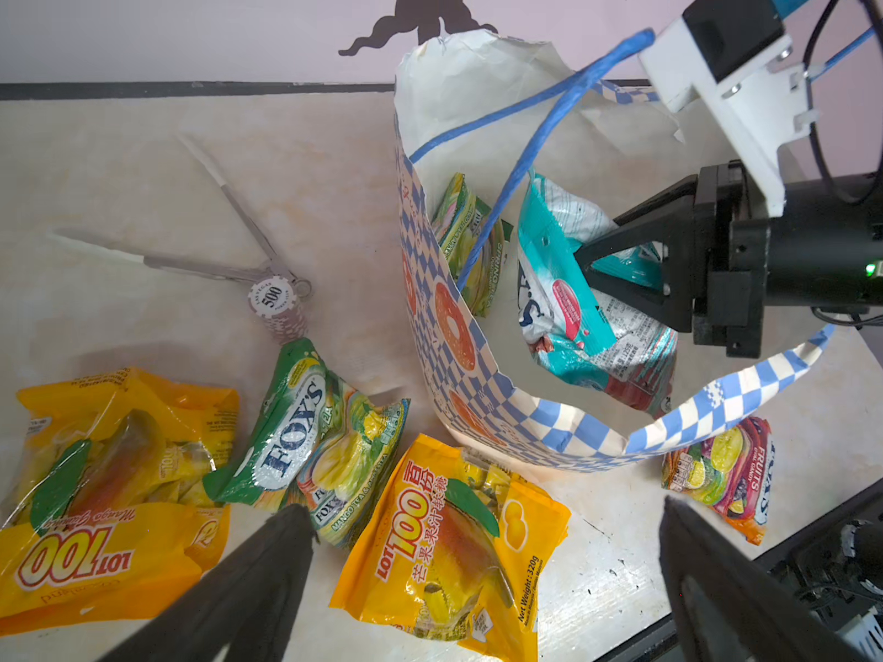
Operator: Please give the horizontal and the vertical move that line up the jaws with the teal packet near <565, 275>.
Robot: 48 mm to the right; 14 mm up.
Operator: What direction, left or right, puts the gripper in line with the yellow mango packet near <452, 549>?
Robot: Left.
Operator: what depth is the teal packet near <565, 275> at
Robot: About 206 mm.
Operator: what's the forward distance to the yellow mango packet near <452, 549> from the fingertips along the tool axis
Robot: About 117 mm.
